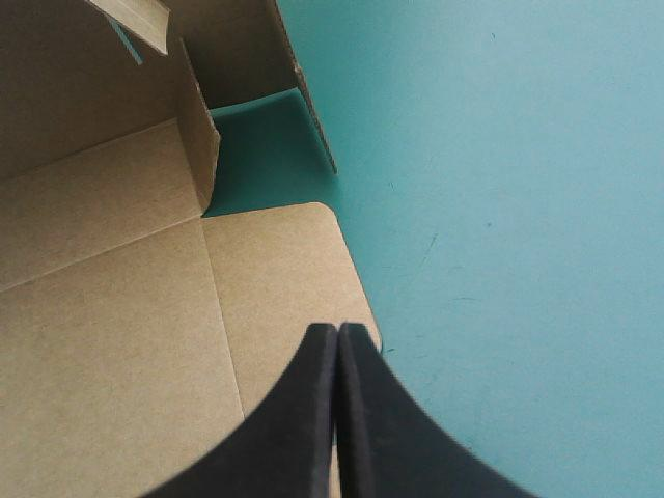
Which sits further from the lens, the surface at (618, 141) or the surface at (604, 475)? The surface at (618, 141) is the farther one.
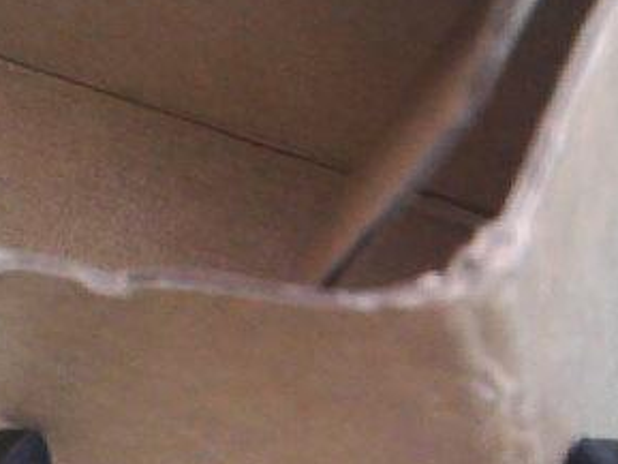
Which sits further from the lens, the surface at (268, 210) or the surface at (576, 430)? The surface at (268, 210) is the farther one.
